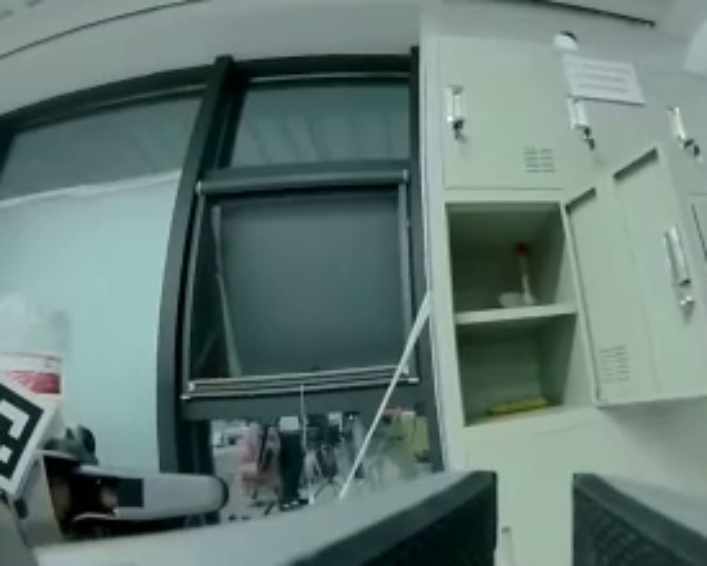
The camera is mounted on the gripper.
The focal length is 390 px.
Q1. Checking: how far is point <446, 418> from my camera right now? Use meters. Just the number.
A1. 0.633

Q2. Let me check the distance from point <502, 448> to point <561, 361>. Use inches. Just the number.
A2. 12.4

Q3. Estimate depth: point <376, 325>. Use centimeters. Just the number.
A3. 160.4

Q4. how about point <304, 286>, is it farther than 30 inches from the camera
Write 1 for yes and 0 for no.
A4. 1

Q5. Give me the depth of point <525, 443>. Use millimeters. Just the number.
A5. 591

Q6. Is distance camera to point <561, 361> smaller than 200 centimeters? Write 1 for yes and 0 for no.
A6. 1

